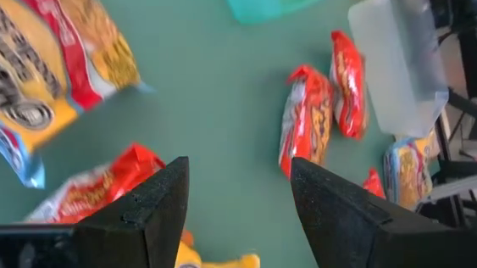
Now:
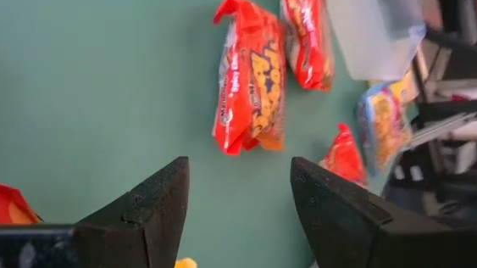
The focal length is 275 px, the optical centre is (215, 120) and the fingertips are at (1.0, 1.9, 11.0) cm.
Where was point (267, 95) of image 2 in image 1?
[320, 139]
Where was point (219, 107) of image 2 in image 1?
[285, 144]
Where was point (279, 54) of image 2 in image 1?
[329, 109]
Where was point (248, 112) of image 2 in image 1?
[308, 150]
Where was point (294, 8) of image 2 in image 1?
[342, 74]
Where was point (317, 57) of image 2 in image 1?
[357, 113]
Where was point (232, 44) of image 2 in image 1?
[301, 100]
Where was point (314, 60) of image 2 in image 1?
[355, 115]
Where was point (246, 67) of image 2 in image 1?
[309, 117]
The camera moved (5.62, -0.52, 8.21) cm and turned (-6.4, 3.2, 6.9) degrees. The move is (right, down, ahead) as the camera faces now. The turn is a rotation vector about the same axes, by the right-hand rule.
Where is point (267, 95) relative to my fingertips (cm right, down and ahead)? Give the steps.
In image 1: (320, 139)
Lens distortion: small
Without the rotation = (320, 139) rotated by (6.4, -3.2, -6.9) degrees = (303, 97)
Shift in x = 303 - 267 = 36 px
Pixels from centre = 303 - 215 = 88 px
Depth = (focal length * move right - pixels from centre * move ahead) / shift = (275 * 5.62 - 88 * 8.21) / 36 = (1545.5 - 722.48) / 36 = 823.02 / 36 = 22.9 cm
Right of the camera = (x - centre x) * depth / focal length = (267 - 215) * 22.9 / 275 = 4.3 cm
Down from the camera = (y - centre y) * depth / focal length = (95 - 120) * 22.9 / 275 = -2.1 cm
Offset = (right, down, depth) - fingertips = (4.3, -2.1, 22.9) - (1.0, 1.9, 11.0) = (3.3, -4.0, 11.9) cm
Between the fingers? no
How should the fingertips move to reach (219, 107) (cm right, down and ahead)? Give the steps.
In image 1: (285, 144)
Lens distortion: small
Without the rotation = (285, 144) rotated by (6.4, -3.2, -6.9) degrees = (269, 106)
Shift in x = 269 - 219 = 50 px
Pixels from centre = 269 - 215 = 54 px
Depth = (focal length * move right - pixels from centre * move ahead) / shift = (275 * 5.62 - 54 * 8.21) / 50 = (1545.5 - 443.34) / 50 = 1102.16 / 50 = 22.0 cm
Right of the camera = (x - centre x) * depth / focal length = (219 - 215) * 22.0 / 275 = 0.3 cm
Down from the camera = (y - centre y) * depth / focal length = (107 - 120) * 22.0 / 275 = -1.0 cm
Offset = (right, down, depth) - fingertips = (0.3, -1.0, 22.0) - (1.0, 1.9, 11.0) = (-0.7, -2.9, 11.0) cm
Between the fingers? no
